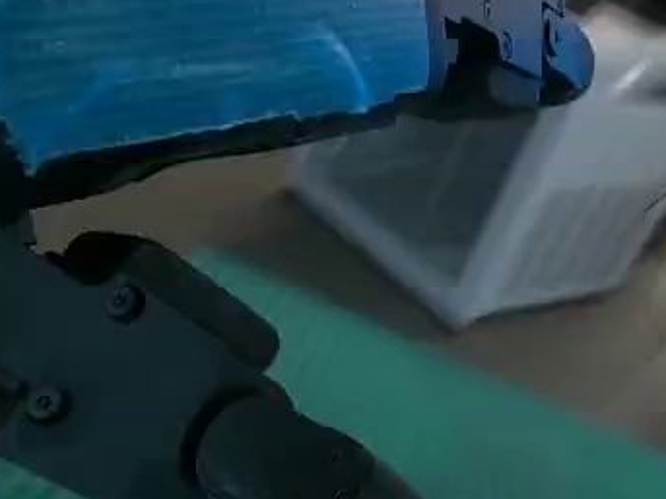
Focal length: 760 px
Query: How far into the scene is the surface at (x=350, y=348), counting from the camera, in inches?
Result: 18.3 inches.
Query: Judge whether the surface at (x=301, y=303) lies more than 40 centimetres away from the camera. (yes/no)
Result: Yes.
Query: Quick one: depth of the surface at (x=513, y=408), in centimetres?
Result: 46.6 centimetres.
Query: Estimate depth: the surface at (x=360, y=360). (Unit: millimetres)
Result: 460 millimetres.
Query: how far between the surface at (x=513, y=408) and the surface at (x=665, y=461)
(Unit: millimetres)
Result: 107 millimetres.
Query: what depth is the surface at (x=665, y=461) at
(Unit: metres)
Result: 0.467 metres.
